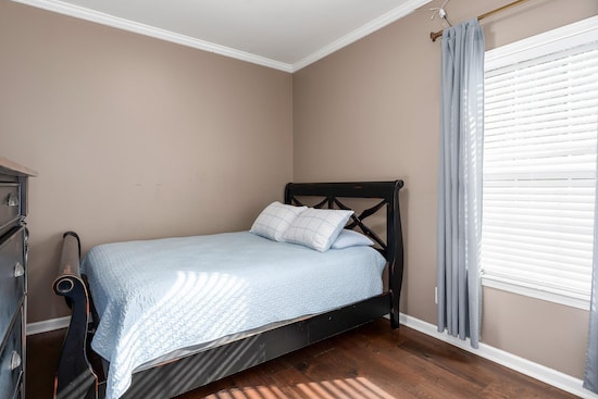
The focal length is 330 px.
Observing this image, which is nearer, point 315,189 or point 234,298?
point 234,298

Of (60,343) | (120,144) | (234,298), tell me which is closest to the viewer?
(234,298)

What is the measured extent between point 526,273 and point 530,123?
3.13 feet

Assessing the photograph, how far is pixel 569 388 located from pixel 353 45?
122 inches

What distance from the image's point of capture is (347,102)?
3396 millimetres

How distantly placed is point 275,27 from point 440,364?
3.10m

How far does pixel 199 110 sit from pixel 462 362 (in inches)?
125

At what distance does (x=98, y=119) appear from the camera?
113 inches

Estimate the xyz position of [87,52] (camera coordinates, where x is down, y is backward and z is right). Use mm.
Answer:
(-1296, -2801, -1867)

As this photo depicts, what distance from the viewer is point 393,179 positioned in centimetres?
296

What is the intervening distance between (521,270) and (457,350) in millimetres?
733

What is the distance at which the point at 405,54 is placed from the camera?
281 cm

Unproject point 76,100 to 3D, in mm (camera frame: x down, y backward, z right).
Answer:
(-860, -2768, -1933)

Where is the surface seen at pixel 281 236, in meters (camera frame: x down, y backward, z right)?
(0.33, -2.98, -0.17)

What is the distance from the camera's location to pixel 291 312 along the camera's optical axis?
2095 millimetres

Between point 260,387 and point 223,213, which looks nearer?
point 260,387

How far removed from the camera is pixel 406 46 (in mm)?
2803

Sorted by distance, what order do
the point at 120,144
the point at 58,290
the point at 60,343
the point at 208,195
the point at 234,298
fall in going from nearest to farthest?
the point at 58,290 → the point at 234,298 → the point at 60,343 → the point at 120,144 → the point at 208,195

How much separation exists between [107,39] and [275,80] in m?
1.86

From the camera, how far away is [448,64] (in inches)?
94.6

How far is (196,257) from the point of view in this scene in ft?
7.53

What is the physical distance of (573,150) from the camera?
1975 mm

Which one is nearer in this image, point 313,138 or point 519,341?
point 519,341
